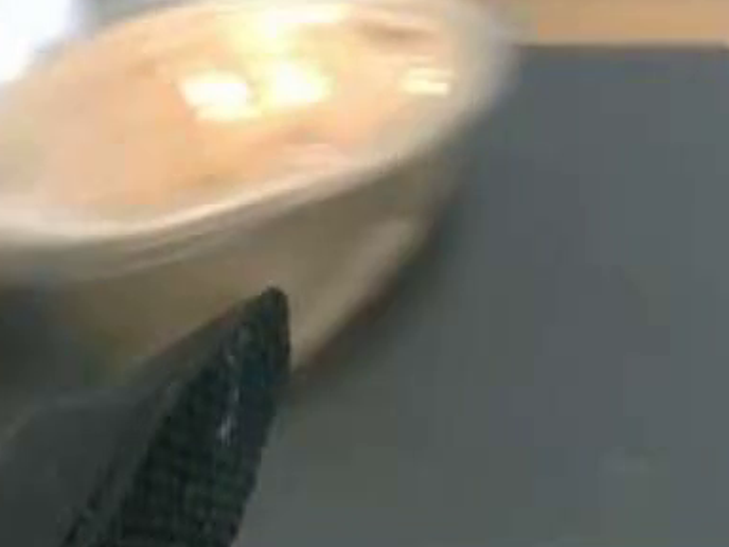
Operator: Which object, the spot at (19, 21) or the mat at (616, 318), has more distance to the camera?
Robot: The spot at (19, 21).
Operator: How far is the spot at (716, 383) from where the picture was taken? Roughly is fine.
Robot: 11 inches.
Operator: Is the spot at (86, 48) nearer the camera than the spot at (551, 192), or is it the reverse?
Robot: The spot at (86, 48).
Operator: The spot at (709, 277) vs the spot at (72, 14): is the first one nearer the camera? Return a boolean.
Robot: True
